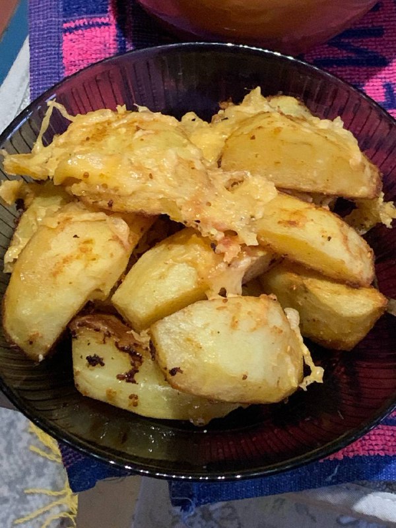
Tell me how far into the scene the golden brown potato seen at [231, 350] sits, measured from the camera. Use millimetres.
It's about 293 millimetres away.
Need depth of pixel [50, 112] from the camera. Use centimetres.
I'd estimate 35.9 centimetres.
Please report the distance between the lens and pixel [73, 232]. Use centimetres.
Approximately 30.8 centimetres.
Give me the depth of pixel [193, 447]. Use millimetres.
Somewhere near 317 millimetres.
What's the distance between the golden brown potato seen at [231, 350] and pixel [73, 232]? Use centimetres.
I'd say 7.1 centimetres.
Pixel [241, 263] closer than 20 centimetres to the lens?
No.
